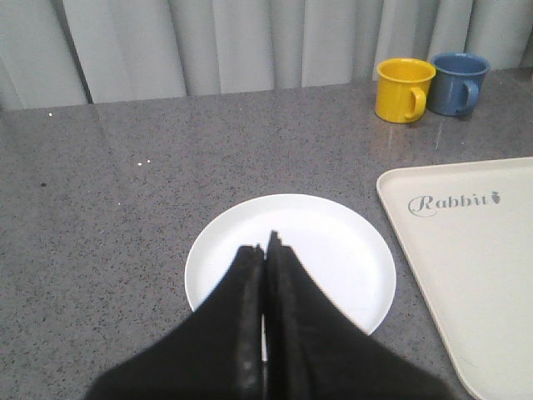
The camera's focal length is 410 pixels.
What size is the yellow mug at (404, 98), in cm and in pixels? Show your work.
True span ≈ 9.6 cm
Endpoints: (403, 123), (407, 58)
Span in the image = √((407 − 403)² + (123 − 58)²) = 65 px
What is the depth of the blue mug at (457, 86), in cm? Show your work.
True span ≈ 9.2 cm
Endpoints: (455, 116), (461, 53)
Span in the image = √((461 − 455)² + (116 − 53)²) = 63 px
Depth = focal length × true span / span in the image = 410 × 9.2 / 63 = 59.9 cm
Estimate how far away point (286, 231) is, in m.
0.427
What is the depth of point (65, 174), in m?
0.525
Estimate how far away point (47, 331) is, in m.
0.349
